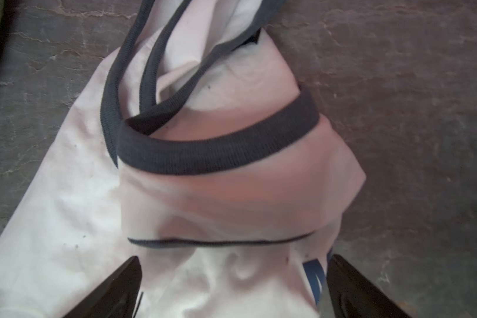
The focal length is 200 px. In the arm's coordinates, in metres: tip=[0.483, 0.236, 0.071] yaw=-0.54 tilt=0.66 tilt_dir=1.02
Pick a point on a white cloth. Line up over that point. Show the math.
White cloth: at (87, 216)
Spot straight below the gripper: (229, 244)
Error right in the picture ~ -0.096 m
Error up in the picture ~ 0.020 m
Picture right, in the arm's axes = (cos(yaw), sin(yaw)) = (cos(-0.54), sin(-0.54)) = (0.858, -0.514)
Picture up, in the arm's axes = (-sin(yaw), cos(yaw)) = (0.514, 0.858)
Move = error right * picture right + error up * picture up = -0.096 * (0.858, -0.514) + 0.020 * (0.514, 0.858) = (-0.072, 0.067) m
Target = tip + move = (0.483, 0.236) + (-0.072, 0.067) = (0.411, 0.303) m
Length of the move = sqrt((-0.072)**2 + 0.067**2) = 0.098 m
Already lined up (within 0.02 m)? 0.098 >= 0.02, so no
